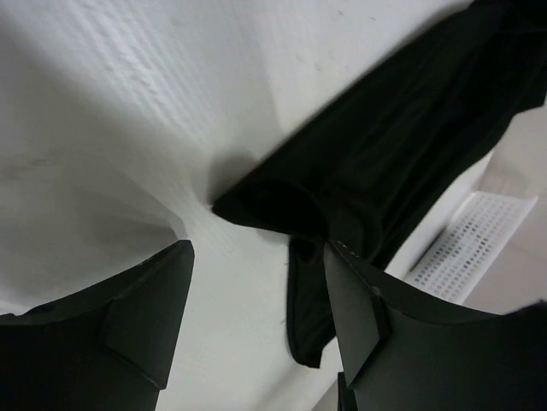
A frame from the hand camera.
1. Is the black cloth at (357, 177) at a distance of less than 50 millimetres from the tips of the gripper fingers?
No.
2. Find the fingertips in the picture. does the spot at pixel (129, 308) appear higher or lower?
Lower.
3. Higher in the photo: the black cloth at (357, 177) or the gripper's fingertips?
The black cloth at (357, 177).
